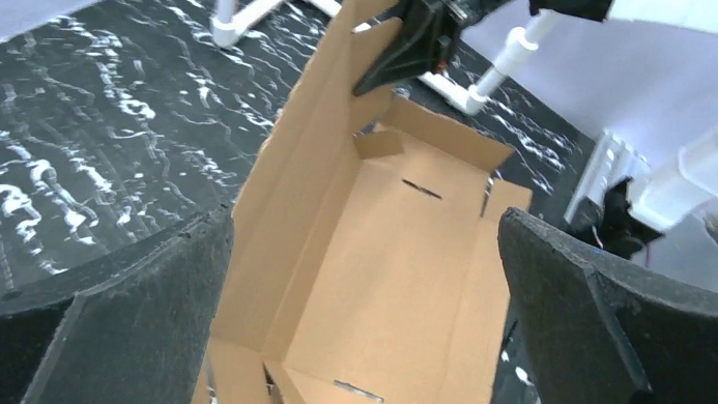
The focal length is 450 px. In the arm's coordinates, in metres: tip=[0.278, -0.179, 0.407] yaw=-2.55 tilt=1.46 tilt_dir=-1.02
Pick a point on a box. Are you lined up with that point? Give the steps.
Box: pixel (362, 311)
Spot straight below the gripper: (244, 371)
Offset right in the image ≈ 0.127 m
Offset up in the image ≈ 0.072 m
Image right, in the arm's axes = (cos(yaw), sin(yaw)) = (cos(-2.55), sin(-2.55)) = (-0.830, -0.558)
Image up, in the arm's axes = (-sin(yaw), cos(yaw)) = (0.558, -0.830)
Move = offset right × image right + offset up × image up = 0.127 × (-0.830, -0.558) + 0.072 × (0.558, -0.830) = (-0.065, -0.131) m
Target = tip + move = (0.278, -0.179) + (-0.065, -0.131) = (0.213, -0.310) m
Length of the move = √((-0.065)² + (-0.131)²) = 0.146 m
Lined up (within 0.02 m)? 0.146 ≥ 0.02, so no
